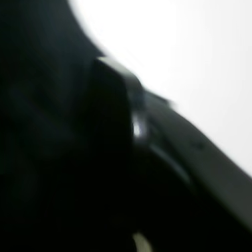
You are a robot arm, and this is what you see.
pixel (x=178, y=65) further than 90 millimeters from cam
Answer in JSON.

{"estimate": true}

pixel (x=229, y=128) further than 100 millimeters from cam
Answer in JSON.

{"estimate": true}

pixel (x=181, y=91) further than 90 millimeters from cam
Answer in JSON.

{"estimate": true}

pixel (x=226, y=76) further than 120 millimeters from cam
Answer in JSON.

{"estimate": true}

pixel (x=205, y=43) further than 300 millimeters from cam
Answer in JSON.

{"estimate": false}

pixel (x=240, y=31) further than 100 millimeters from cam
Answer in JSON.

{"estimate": true}

